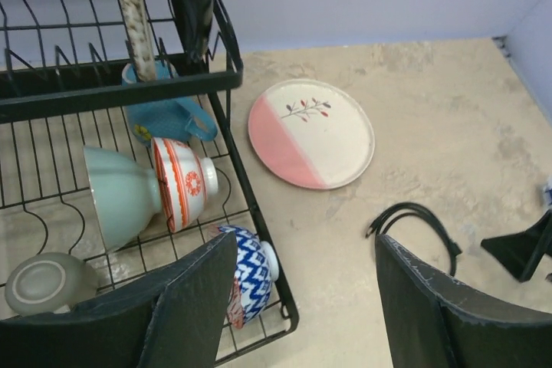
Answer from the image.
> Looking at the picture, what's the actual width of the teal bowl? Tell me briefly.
The breadth of the teal bowl is about 63 millimetres.
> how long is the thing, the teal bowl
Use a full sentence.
Taking its longest dimension, the teal bowl measures about 89 millimetres.
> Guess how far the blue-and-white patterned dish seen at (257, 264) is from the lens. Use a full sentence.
From where the picture was taken, the blue-and-white patterned dish seen at (257, 264) is about 331 millimetres away.
